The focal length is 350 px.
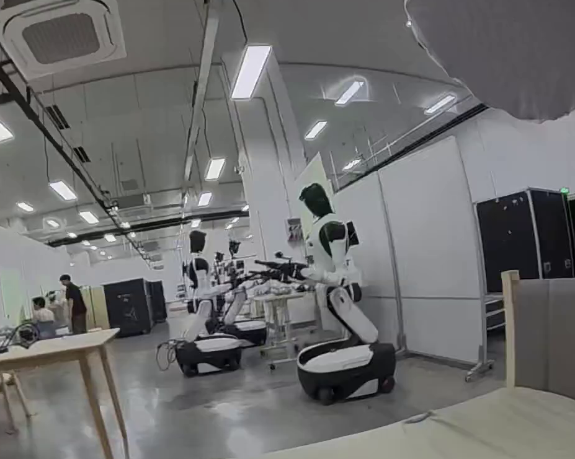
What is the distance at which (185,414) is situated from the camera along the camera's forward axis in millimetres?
2292

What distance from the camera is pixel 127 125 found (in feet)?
24.601

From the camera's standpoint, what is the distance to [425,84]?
8.253 metres

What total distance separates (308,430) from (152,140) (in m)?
8.191

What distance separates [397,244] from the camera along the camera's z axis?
337.7 cm

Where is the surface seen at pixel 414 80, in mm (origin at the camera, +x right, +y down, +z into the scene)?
(3285, -3720, 8265)

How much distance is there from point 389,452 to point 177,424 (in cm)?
187.5

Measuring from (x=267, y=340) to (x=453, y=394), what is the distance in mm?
3036

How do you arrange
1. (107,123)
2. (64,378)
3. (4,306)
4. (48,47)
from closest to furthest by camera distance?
(48,47) < (64,378) < (4,306) < (107,123)

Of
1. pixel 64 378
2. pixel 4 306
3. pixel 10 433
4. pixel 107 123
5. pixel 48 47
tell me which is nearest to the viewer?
pixel 10 433

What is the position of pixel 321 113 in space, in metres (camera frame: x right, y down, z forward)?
(0.953, -2.852, 8.669)

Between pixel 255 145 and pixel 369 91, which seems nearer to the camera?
pixel 255 145

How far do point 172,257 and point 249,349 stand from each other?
439.1 centimetres

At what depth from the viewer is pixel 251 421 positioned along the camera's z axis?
6.869 ft

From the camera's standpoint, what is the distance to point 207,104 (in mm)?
7135

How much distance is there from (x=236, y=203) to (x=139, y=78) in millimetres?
3990

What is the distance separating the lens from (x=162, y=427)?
2052 mm

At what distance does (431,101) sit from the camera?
8573 mm

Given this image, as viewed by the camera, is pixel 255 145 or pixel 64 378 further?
pixel 255 145

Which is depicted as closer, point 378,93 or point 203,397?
point 203,397

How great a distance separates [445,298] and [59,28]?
151.99 inches

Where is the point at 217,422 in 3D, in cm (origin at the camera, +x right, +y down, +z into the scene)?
(-42.5, 130.5, 210.8)

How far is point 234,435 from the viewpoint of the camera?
6.228 ft
